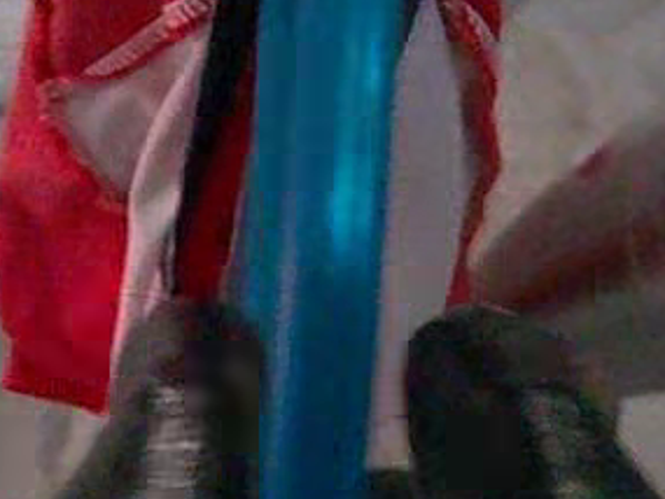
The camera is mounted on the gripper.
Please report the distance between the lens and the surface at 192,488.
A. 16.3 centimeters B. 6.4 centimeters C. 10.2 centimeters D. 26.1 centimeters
B

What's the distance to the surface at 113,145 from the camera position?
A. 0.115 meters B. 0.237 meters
B

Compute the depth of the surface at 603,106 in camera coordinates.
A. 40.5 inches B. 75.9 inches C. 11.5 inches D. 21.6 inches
A

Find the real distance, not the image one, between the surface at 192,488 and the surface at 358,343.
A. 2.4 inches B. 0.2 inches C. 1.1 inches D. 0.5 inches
C

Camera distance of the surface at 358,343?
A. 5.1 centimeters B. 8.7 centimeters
B

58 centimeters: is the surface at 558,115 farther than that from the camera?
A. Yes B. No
A

